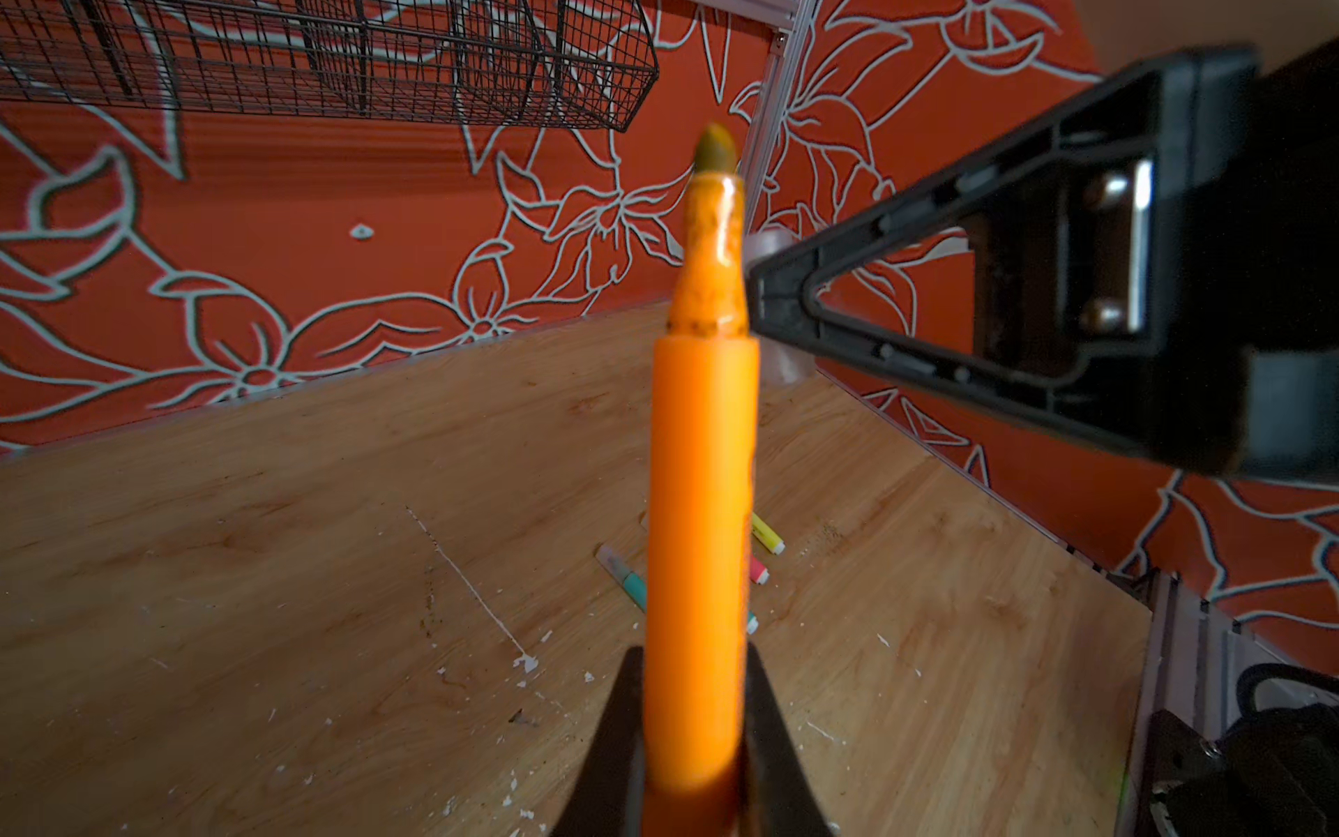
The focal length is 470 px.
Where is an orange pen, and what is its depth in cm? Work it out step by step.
Position in the image: (704, 385)
Edge pixels: (651, 479), (752, 482)
Size in the image = √((752 - 651)² + (482 - 479)²) = 101 px
True size ≈ 1.4 cm
Depth = focal length · true size / size in the image = 470 · 1.4 / 101 = 6.5 cm
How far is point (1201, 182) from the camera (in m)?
0.08
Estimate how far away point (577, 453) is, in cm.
50.0
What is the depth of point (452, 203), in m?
0.52
